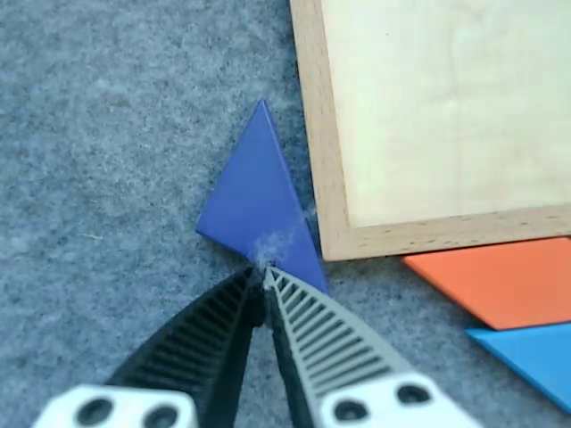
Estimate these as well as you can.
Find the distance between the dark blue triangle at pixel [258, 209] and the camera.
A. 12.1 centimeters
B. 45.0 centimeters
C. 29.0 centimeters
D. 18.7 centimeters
A
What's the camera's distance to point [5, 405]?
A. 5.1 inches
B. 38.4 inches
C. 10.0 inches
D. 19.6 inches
A
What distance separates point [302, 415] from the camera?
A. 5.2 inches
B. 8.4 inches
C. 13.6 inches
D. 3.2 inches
D
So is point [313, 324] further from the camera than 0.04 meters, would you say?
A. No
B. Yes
B
